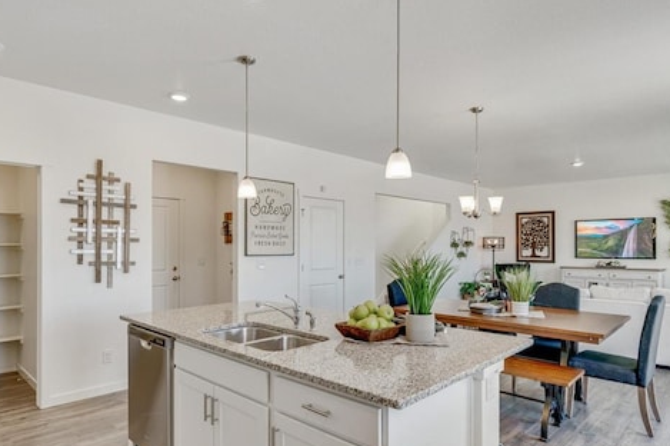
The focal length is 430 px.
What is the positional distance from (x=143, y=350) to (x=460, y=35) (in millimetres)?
2644

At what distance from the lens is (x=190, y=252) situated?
6.05m

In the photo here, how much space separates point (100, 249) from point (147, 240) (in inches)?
16.4

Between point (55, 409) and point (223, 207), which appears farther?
point (223, 207)

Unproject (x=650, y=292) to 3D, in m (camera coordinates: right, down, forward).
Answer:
(3.52, 0.77, 4.69)

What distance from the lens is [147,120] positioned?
4095mm

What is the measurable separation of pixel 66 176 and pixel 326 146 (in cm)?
282

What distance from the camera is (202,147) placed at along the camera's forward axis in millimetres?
4463

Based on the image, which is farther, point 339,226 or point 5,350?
point 339,226

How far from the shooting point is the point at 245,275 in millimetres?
4758

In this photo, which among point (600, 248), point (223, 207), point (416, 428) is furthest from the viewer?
point (600, 248)

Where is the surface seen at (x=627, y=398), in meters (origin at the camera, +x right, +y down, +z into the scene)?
(2.57, 1.53, 3.65)

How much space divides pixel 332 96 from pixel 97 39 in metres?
1.69

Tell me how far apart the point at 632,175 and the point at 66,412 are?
8786 mm

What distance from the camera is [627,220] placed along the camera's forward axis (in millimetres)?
7679

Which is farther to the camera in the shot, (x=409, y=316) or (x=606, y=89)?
(x=606, y=89)

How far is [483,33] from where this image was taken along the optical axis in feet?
8.36

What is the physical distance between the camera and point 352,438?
1.41m

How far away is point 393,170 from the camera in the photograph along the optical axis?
7.88 ft

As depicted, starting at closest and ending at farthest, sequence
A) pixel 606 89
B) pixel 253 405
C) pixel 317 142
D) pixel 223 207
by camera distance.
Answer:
1. pixel 253 405
2. pixel 606 89
3. pixel 317 142
4. pixel 223 207

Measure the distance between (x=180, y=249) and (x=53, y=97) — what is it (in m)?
2.73

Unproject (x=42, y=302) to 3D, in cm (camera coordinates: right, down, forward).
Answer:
(-232, 63, 347)

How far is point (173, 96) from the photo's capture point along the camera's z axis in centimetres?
369
